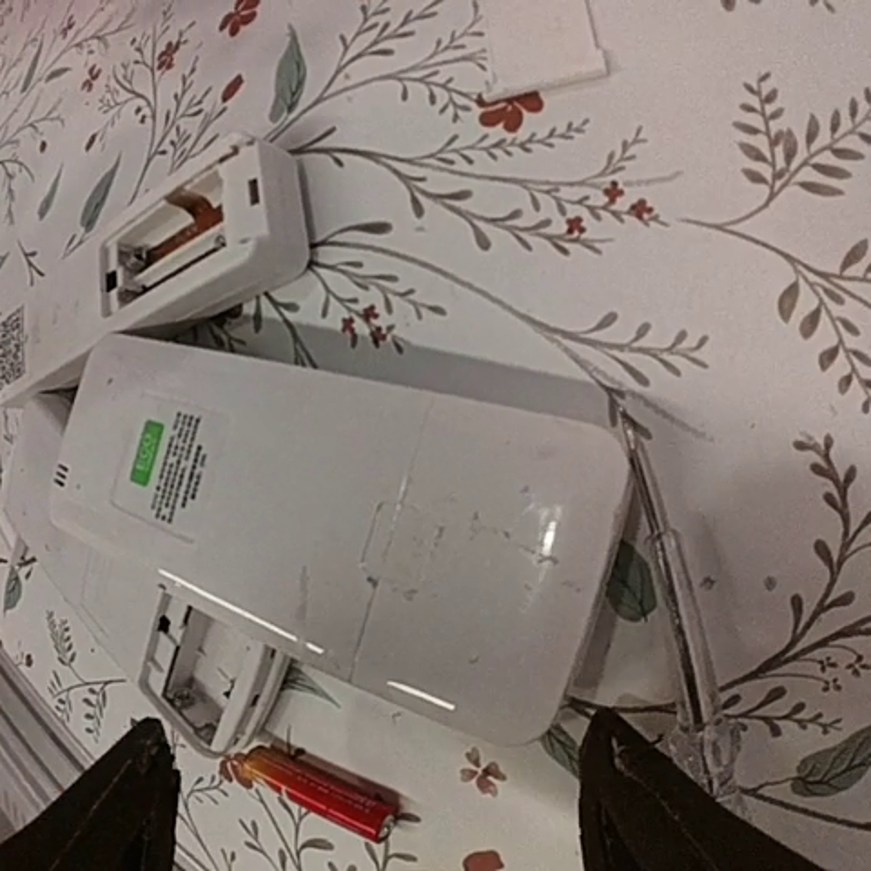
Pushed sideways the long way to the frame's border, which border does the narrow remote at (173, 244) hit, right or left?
Right.
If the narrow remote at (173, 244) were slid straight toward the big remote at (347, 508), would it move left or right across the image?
Right.
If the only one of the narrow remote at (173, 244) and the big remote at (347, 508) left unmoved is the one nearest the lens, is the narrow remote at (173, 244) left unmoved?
No.
